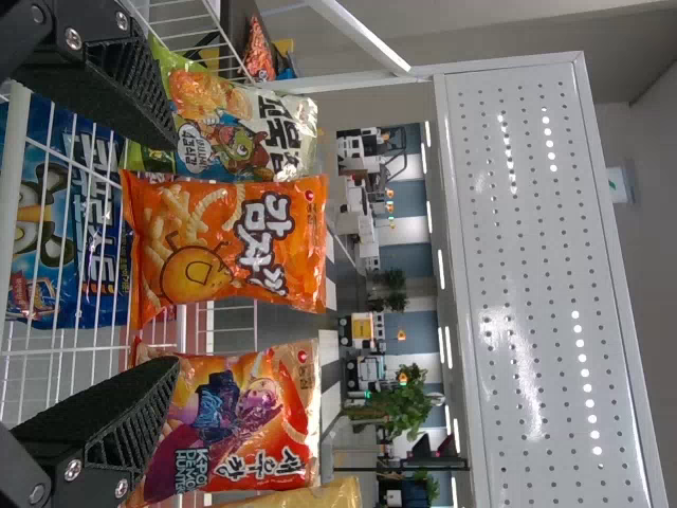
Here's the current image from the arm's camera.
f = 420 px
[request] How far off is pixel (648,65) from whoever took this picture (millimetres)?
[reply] 2021 mm
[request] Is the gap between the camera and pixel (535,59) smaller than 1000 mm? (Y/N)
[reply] Y
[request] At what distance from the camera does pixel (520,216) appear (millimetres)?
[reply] 490 mm
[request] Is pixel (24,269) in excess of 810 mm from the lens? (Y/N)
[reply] N
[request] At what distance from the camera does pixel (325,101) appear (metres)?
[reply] 2.280 m
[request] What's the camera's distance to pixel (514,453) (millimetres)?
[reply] 440 mm
